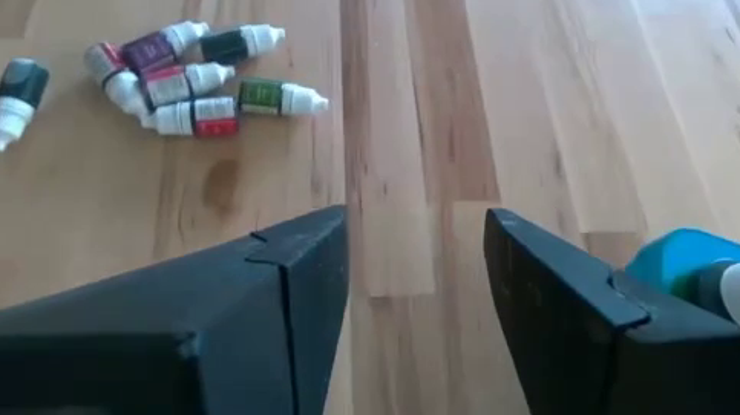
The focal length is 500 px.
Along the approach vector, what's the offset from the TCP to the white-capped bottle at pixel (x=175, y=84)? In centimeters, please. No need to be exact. Roughly 17 cm
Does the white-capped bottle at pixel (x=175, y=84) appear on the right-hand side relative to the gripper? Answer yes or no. No
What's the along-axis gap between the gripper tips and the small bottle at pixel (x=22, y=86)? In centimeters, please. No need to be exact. Roughly 15 cm
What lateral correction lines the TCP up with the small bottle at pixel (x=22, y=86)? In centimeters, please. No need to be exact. Left by 19 cm
